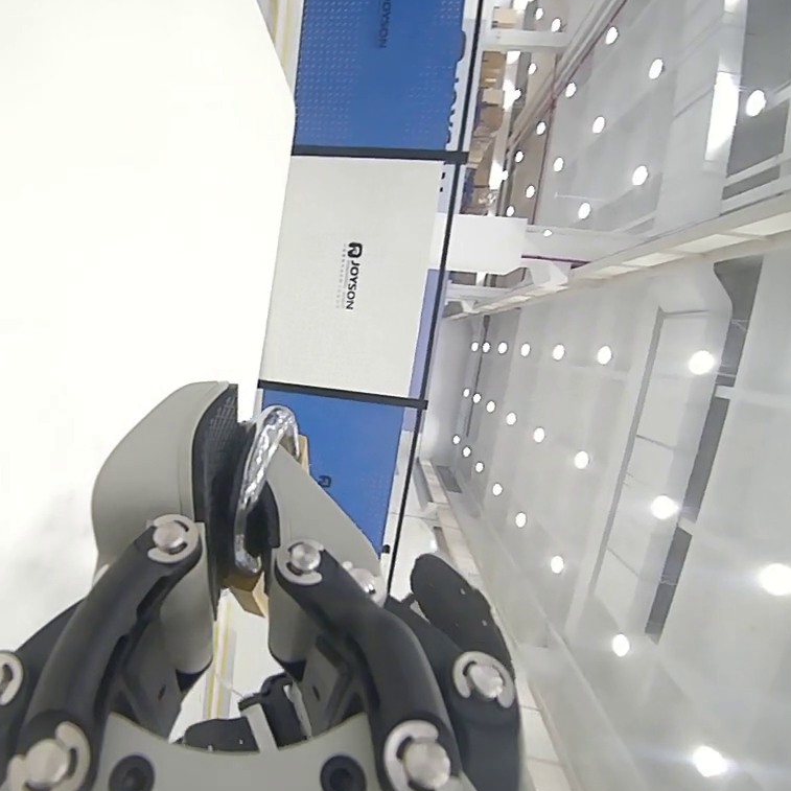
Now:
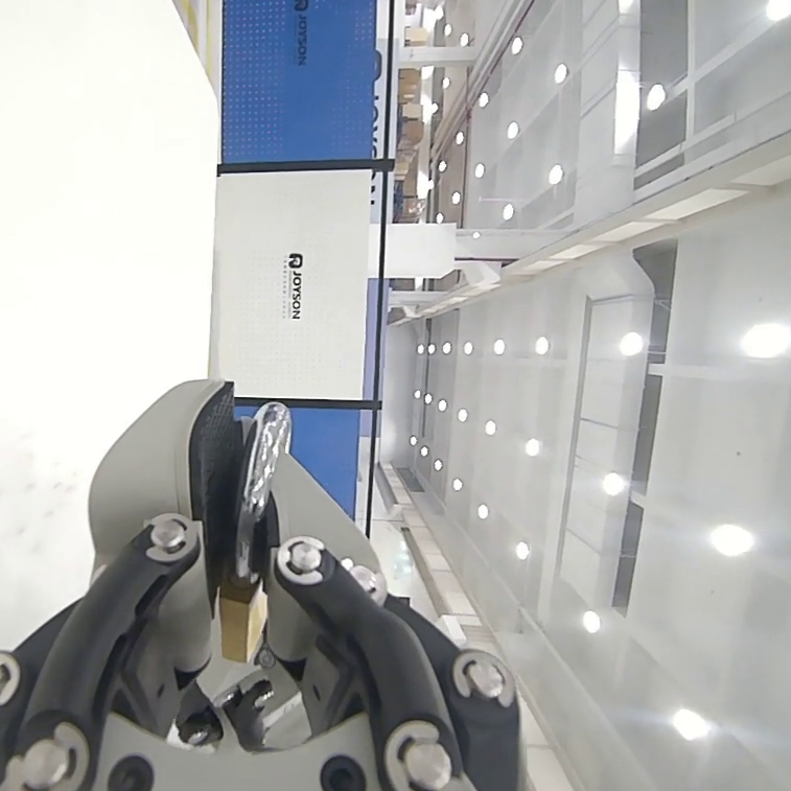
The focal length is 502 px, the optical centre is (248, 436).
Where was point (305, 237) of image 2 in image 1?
[367, 227]
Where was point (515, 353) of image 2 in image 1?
[575, 360]
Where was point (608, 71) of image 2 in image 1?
[707, 71]
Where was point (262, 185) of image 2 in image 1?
[329, 170]
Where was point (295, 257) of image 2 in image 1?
[354, 246]
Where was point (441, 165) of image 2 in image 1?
[518, 155]
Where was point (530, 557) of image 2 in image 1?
[564, 572]
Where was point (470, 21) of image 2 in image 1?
[564, 6]
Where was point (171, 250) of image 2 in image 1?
[238, 258]
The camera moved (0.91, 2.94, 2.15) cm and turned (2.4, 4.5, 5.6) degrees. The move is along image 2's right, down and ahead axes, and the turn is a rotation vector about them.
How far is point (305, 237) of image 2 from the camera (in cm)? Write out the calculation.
In image 1: (367, 227)
Lens distortion: small
Corrected for the turn = (367, 227) rotated by (-2.4, -4.5, -5.6) degrees = (305, 246)
Shift in y = 246 − 237 = 9 px, too small to triangulate
Depth ≈ 304.2 cm
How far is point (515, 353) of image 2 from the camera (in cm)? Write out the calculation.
In image 1: (575, 360)
Lens distortion: small
Corrected for the turn = (575, 360) rotated by (-2.4, -4.5, -5.6) degrees = (512, 356)
Shift in x = 512 − 515 = -3 px, too small to triangulate
Depth ≈ 793.2 cm
